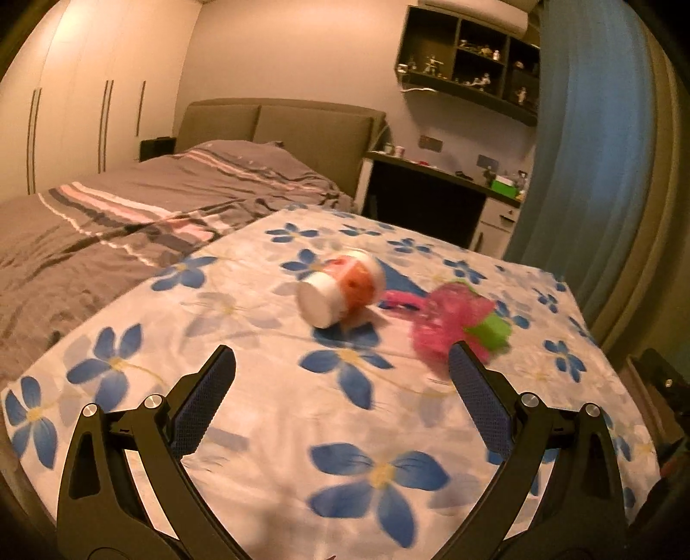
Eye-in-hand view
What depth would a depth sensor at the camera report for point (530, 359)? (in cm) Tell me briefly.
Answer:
About 28.1 cm.
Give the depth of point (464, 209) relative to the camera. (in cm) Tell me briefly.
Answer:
Depth: 134.4 cm.
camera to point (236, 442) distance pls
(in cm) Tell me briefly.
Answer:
About 14.4 cm.
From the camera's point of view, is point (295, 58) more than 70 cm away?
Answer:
Yes.
